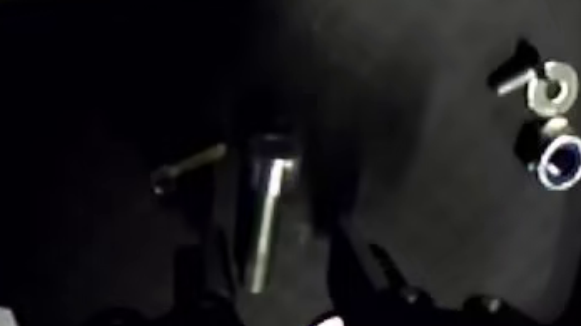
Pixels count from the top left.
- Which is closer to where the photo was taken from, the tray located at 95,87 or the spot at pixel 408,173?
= tray located at 95,87
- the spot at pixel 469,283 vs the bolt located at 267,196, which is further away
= spot at pixel 469,283
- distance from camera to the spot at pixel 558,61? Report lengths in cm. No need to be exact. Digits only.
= 18
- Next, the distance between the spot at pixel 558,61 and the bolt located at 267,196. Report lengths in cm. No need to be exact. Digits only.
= 10
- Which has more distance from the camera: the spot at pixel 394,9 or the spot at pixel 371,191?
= spot at pixel 371,191
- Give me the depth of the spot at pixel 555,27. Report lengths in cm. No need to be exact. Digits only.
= 17
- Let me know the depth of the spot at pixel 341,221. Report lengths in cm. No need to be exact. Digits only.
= 19
